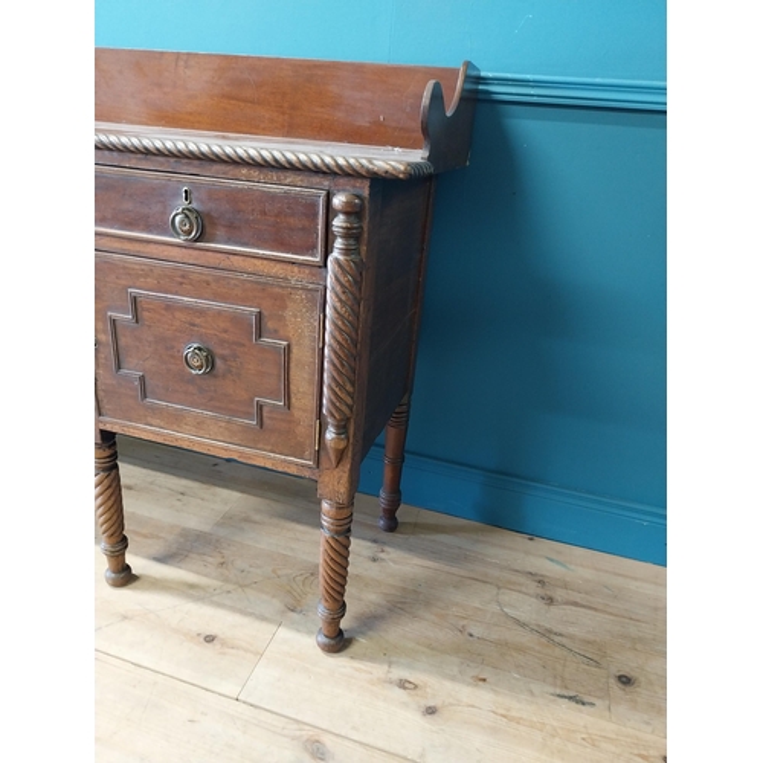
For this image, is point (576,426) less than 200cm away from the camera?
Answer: no
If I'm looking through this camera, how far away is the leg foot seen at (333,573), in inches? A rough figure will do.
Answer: roughly 79in
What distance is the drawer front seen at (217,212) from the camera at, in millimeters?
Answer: roughly 1770mm
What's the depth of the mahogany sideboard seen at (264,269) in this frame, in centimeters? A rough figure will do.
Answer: roughly 178cm
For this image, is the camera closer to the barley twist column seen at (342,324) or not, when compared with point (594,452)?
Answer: yes
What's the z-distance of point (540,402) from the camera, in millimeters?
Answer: roughly 2381mm
